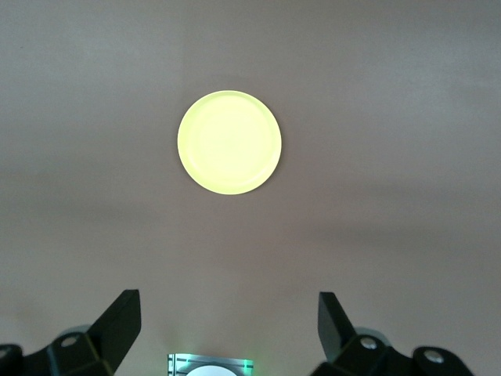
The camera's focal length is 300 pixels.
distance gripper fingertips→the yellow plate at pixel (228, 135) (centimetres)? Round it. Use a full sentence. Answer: The yellow plate lies roughly 42 centimeters from the fingertips.
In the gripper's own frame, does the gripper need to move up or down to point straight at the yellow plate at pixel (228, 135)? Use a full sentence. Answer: For pointing at the yellow plate at pixel (228, 135), the required vertical shift in the tool frame is up.
